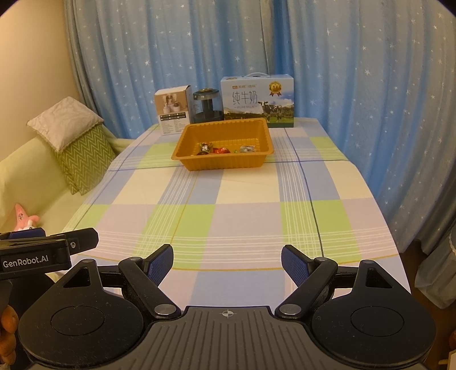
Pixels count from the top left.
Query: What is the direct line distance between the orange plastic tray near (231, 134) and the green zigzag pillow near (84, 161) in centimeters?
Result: 105.4
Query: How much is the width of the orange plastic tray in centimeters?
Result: 27.3
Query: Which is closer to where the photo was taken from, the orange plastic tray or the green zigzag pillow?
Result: orange plastic tray
